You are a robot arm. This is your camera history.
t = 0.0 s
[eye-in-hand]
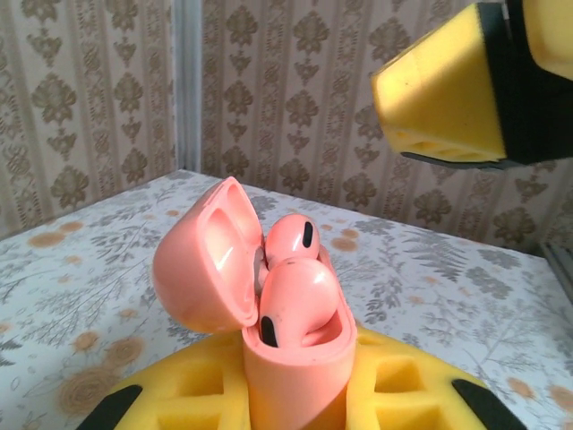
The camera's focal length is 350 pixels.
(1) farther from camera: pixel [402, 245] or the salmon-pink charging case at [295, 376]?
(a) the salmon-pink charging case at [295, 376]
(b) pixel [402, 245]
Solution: (b) pixel [402, 245]
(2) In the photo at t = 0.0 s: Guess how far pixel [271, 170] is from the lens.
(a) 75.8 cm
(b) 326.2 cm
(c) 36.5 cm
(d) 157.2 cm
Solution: (a) 75.8 cm
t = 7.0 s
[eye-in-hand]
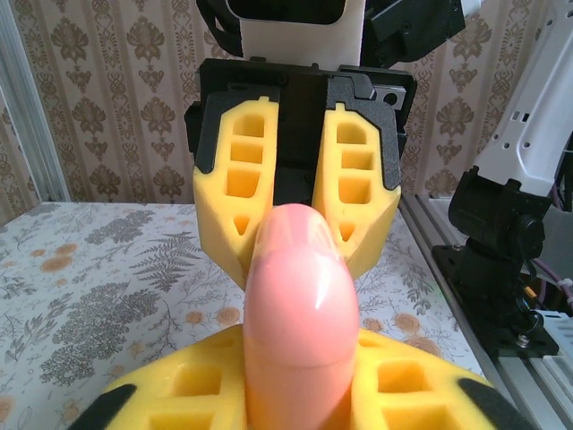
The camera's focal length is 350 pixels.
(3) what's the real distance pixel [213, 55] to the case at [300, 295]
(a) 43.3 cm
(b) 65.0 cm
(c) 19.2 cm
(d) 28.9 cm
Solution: (b) 65.0 cm
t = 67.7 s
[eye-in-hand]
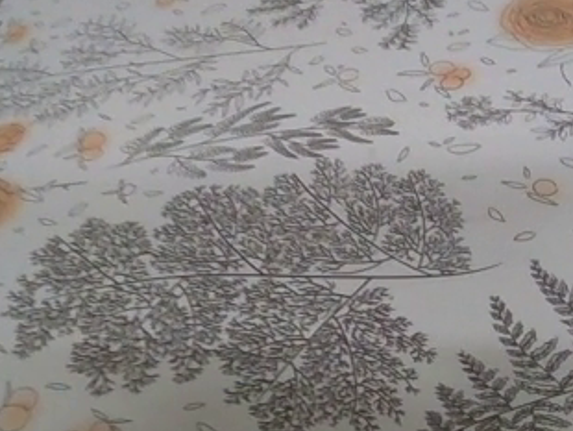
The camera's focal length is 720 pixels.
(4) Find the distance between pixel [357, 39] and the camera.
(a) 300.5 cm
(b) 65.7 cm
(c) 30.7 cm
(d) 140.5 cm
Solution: (c) 30.7 cm
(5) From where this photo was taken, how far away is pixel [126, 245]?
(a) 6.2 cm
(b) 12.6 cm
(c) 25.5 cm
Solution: (c) 25.5 cm
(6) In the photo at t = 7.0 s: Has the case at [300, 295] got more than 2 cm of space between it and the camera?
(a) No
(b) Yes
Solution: (b) Yes
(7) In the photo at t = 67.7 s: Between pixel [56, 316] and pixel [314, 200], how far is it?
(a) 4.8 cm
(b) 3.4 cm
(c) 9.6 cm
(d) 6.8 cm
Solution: (c) 9.6 cm
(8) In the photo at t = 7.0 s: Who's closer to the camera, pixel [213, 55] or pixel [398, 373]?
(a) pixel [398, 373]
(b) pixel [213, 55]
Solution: (a) pixel [398, 373]
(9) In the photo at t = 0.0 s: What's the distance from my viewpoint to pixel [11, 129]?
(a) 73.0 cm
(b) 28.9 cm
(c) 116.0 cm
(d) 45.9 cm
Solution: (d) 45.9 cm
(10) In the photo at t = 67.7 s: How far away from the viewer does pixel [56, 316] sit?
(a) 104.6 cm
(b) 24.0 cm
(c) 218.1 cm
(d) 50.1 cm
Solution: (b) 24.0 cm
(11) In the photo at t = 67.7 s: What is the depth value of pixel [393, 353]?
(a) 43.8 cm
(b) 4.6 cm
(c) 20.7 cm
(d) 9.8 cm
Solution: (c) 20.7 cm
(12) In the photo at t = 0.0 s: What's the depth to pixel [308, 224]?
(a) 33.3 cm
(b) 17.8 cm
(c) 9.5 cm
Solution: (c) 9.5 cm
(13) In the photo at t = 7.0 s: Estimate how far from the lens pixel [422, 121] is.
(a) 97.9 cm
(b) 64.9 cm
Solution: (b) 64.9 cm
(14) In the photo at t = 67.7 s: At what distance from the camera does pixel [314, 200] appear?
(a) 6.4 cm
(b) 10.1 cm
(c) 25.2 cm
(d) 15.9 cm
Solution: (c) 25.2 cm
